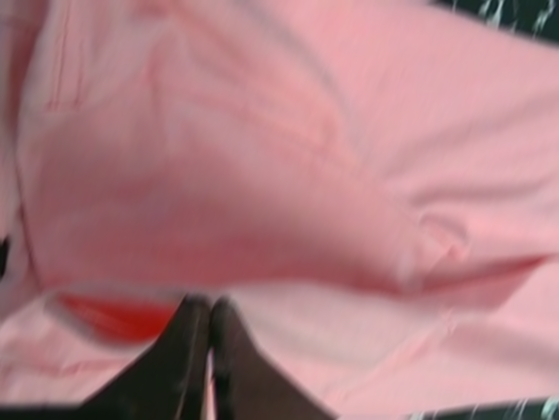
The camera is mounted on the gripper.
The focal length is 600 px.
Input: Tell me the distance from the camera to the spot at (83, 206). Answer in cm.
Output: about 20.4 centimetres
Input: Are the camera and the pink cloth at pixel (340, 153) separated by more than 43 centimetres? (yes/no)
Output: no
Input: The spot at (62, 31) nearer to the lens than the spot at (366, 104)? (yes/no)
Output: yes
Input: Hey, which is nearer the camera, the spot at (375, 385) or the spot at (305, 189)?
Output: the spot at (305, 189)
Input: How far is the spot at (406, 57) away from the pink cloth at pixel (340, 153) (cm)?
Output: about 4.8 centimetres
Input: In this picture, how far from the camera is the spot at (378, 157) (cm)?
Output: about 26.2 centimetres
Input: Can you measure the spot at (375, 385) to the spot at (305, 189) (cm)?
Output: about 12.5 centimetres
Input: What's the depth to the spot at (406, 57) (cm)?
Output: about 25.3 centimetres
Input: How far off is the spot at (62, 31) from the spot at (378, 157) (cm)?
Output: about 14.5 centimetres
